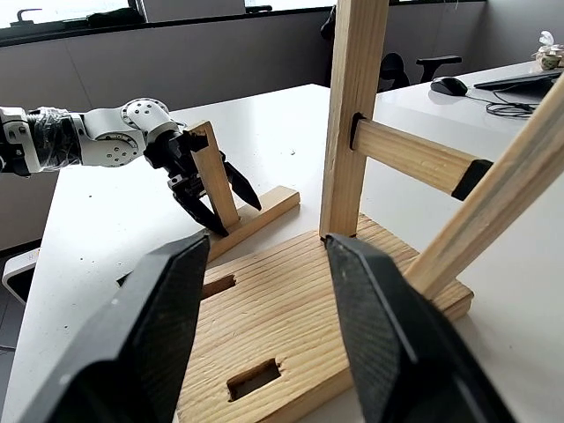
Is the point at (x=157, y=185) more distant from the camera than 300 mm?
Yes.
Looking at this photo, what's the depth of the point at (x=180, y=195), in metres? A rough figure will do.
Around 0.31 m.
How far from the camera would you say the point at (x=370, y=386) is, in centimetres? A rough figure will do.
Around 7 cm.
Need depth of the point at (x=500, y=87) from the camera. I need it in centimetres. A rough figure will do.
Around 71 cm.
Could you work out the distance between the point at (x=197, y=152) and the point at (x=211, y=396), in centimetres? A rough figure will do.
Around 22 cm.
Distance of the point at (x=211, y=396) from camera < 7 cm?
No.
